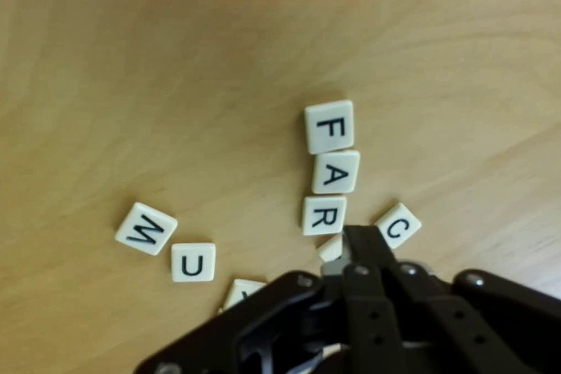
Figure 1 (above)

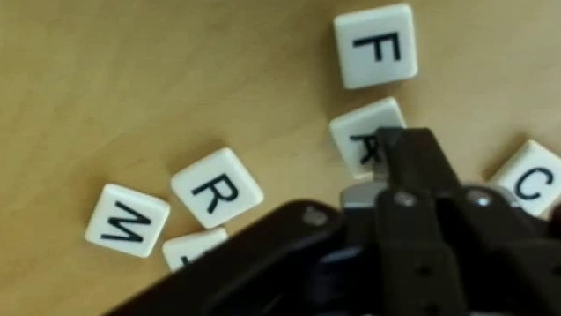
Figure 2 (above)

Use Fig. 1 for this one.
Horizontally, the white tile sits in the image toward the left.
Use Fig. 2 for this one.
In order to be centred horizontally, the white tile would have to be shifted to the left.
